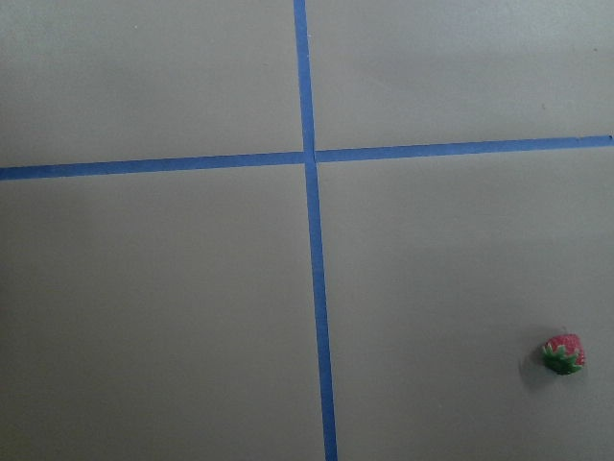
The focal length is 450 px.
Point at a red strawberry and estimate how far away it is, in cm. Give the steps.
Pixel: (563, 351)
Edge pixels: (544, 361), (582, 348)
Size in the image = √((582 − 544)² + (361 − 348)²) = 40 px
Real size ≈ 3.0 cm
Depth = focal length × real size / size in the image = 450 × 3.0 / 40 = 33.8 cm
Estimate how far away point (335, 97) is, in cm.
37.0
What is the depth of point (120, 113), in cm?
35.7
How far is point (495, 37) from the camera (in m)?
0.382
